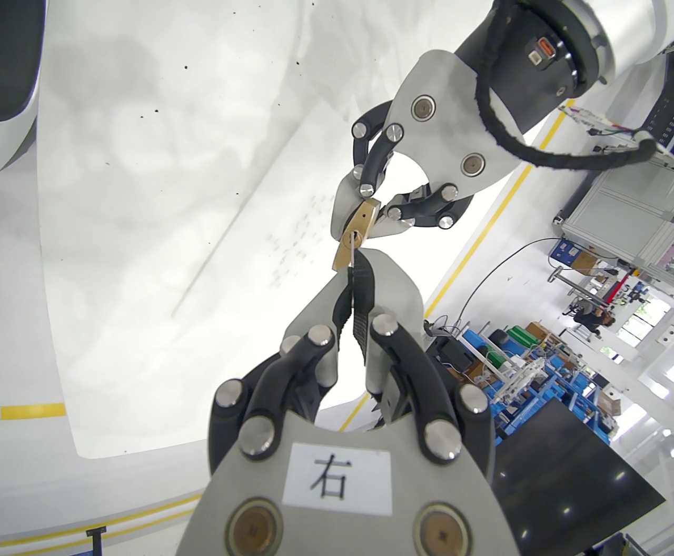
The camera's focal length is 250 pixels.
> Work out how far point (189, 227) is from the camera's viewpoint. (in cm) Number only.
24.8
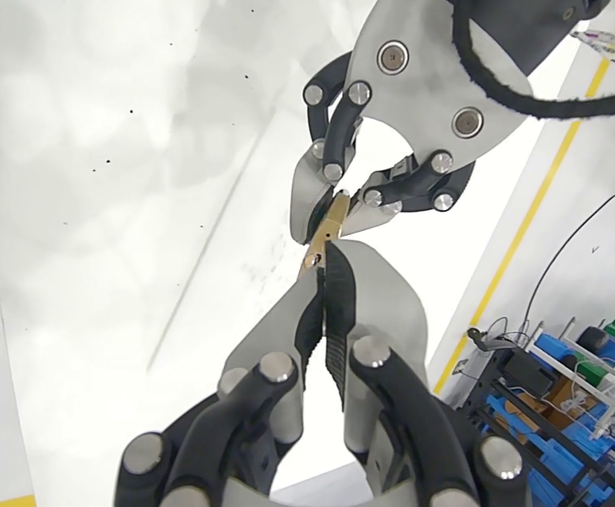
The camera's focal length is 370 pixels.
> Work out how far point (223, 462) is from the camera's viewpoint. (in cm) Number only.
6.6
